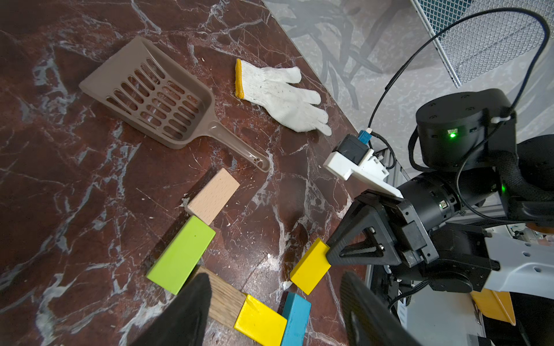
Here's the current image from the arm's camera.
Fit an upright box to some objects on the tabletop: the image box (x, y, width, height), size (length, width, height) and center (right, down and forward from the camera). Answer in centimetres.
- brown plastic litter scoop: [79, 36, 191, 136], [19.6, 9.3, 2.3], [-9.4, -5.3, 23.4] cm

